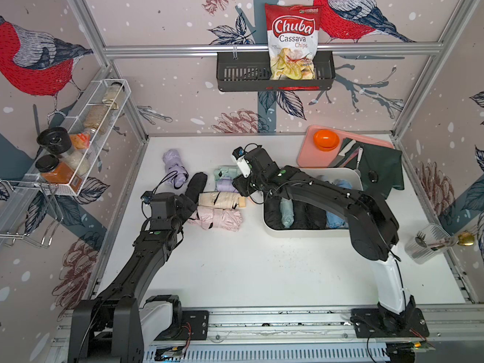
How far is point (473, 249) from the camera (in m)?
0.848
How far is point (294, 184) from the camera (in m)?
0.649
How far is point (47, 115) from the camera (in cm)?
73.6
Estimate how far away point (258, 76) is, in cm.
106.9
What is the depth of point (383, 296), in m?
0.638
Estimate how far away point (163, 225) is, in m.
0.675
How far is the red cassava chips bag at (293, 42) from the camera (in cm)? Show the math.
Edge pixels: (293, 3), (293, 80)
True span ~ 23.4 cm
Apparent span = 80 - 3 = 77 px
Focal length ~ 270 px
Distance from the camera = focal length * true span / apparent span = 270 * 23.4 / 77 = 82.1 cm
